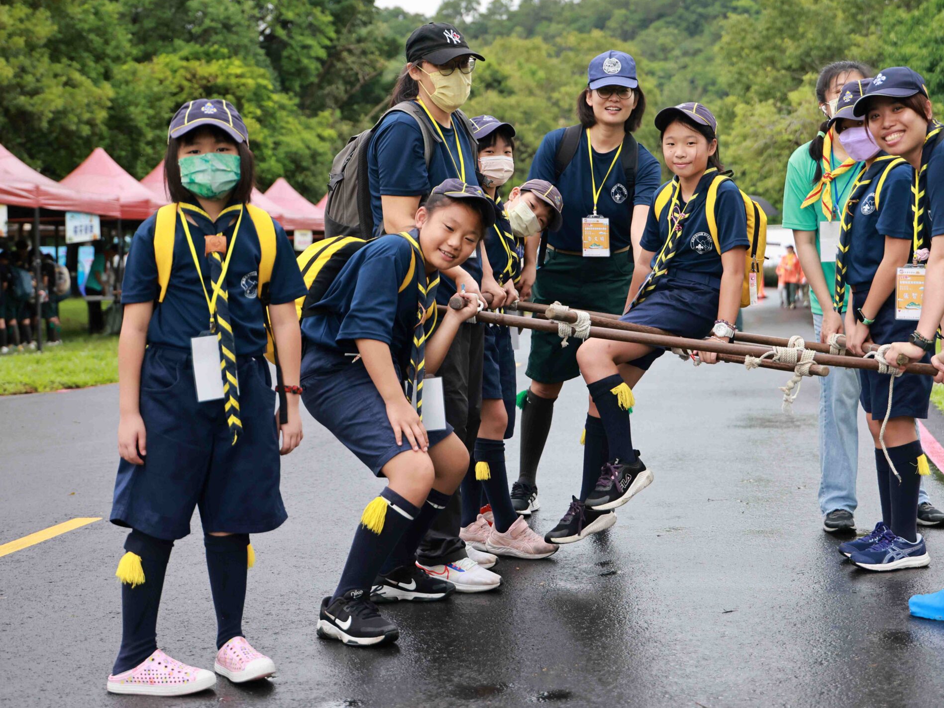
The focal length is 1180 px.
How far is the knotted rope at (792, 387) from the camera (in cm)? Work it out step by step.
Edges: (745, 357), (791, 411)
Actual size ≈ 27.5 cm
Size in the image = √((791 − 745)² + (411 − 357)²) = 71 px
Depth = focal length × actual size / size in the image = 1180 × 27.5 / 71 = 457.0 cm
